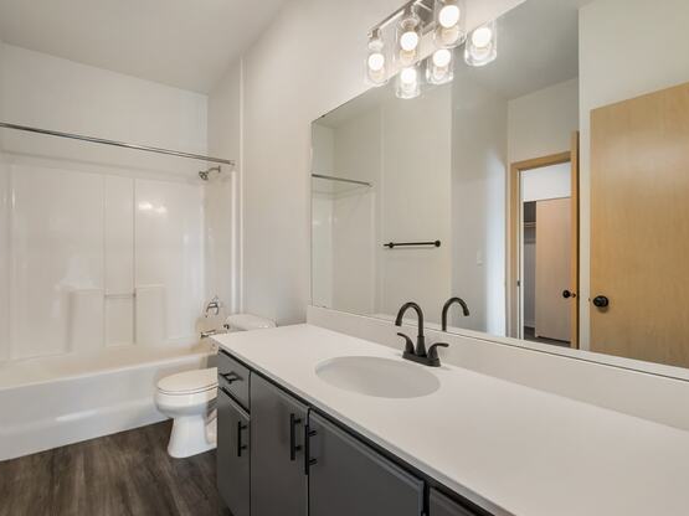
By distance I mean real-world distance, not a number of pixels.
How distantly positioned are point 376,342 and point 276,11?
223 cm

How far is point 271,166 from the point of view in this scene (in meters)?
2.34

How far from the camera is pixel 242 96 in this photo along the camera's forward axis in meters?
2.70

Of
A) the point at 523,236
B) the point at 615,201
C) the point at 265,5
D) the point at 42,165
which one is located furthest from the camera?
the point at 42,165

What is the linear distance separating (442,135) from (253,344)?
3.97 feet

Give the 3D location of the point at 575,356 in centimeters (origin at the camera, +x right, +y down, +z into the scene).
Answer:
(64, 28, 98)

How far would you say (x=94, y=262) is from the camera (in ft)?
9.20

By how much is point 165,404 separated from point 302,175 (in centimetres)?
160

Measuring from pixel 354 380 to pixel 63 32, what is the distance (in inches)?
123

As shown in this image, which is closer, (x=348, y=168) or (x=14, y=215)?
(x=348, y=168)

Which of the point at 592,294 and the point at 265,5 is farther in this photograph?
the point at 265,5

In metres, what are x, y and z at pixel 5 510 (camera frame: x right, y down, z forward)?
(-1.64, 1.22, 1.53)

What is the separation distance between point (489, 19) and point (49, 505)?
285 centimetres

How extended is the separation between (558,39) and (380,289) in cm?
111

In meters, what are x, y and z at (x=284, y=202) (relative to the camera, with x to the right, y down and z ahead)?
(-0.40, -0.36, 2.20)

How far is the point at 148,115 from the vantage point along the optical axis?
3.06 metres

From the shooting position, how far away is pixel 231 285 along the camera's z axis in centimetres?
281

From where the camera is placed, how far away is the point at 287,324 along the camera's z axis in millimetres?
2186

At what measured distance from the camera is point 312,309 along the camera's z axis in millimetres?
1970

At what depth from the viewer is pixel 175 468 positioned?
191 centimetres

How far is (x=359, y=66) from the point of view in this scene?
5.45 ft

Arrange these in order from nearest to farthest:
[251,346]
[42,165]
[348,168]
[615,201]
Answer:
[615,201] → [251,346] → [348,168] → [42,165]

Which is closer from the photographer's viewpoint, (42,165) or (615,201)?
(615,201)
